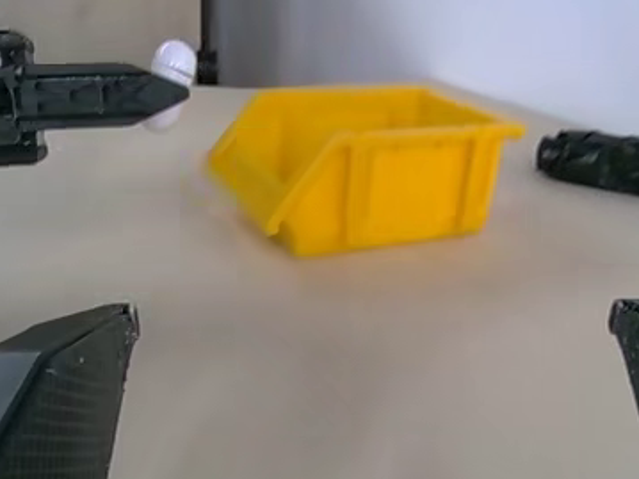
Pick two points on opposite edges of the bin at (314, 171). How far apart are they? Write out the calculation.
True size ≈ 18.7 cm
Edge pixels: (214, 174), (497, 168)
Apparent size = √((497 - 214)² + (174 - 168)²) = 283 px
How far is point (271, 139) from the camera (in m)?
0.486
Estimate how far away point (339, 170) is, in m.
0.403
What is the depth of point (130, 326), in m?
0.105
